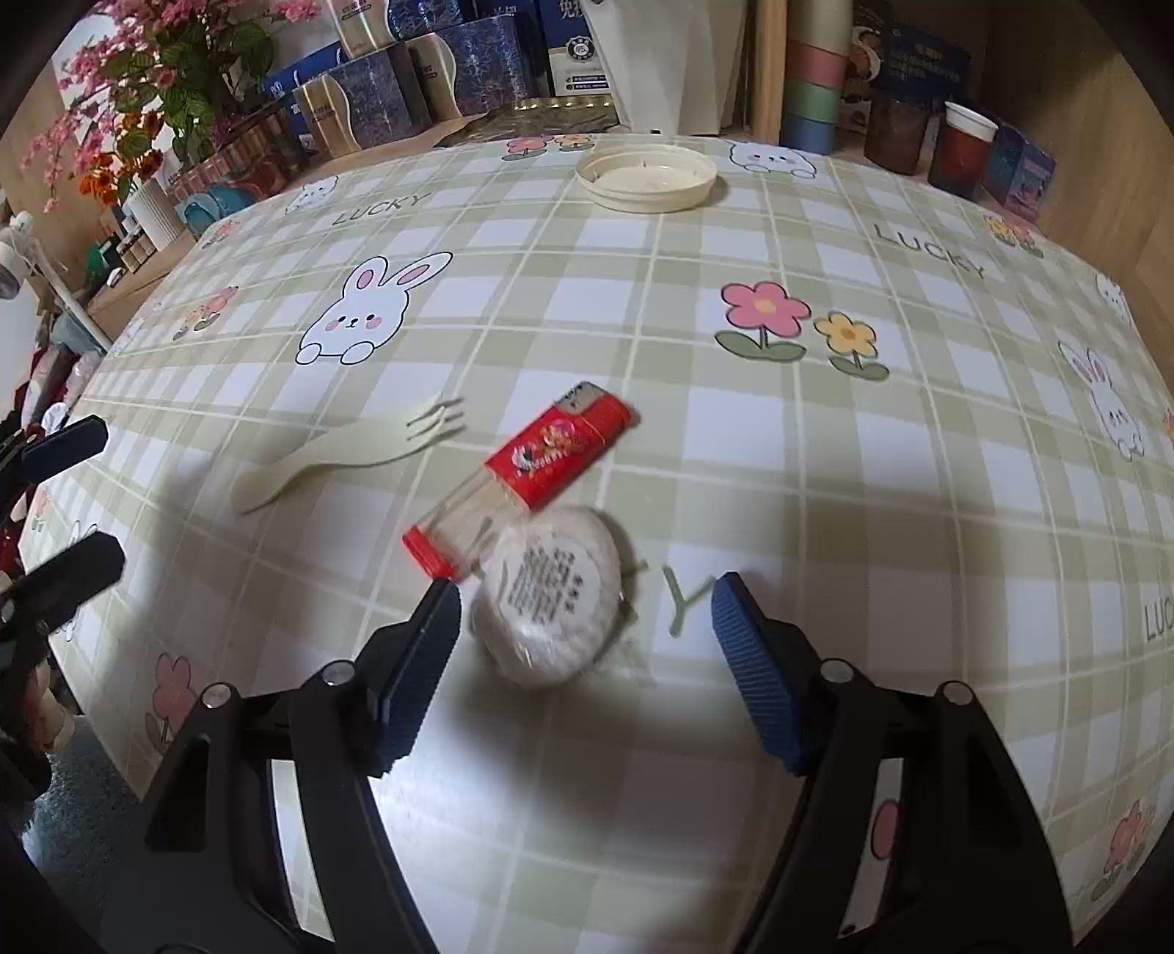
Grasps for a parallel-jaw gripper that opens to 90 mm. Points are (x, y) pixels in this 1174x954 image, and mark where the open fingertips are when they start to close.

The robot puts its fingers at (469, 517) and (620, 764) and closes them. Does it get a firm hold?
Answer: No

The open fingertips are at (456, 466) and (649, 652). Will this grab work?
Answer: Yes

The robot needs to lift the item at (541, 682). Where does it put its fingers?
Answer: [[447, 470], [657, 636]]

